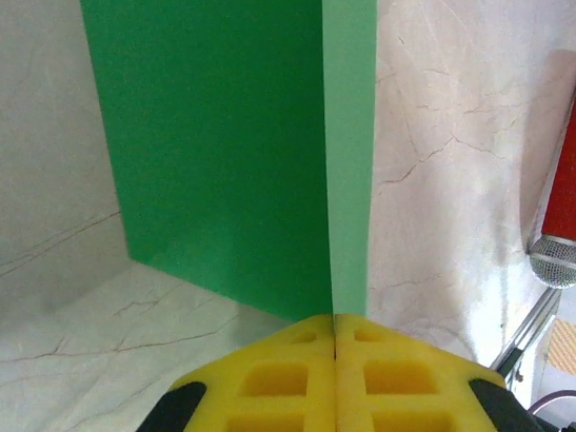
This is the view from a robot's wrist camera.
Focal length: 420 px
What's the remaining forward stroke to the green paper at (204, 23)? around 12 mm
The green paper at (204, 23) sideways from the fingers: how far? 24 mm left
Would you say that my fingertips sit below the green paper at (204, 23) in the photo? yes
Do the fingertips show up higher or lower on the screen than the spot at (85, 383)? higher
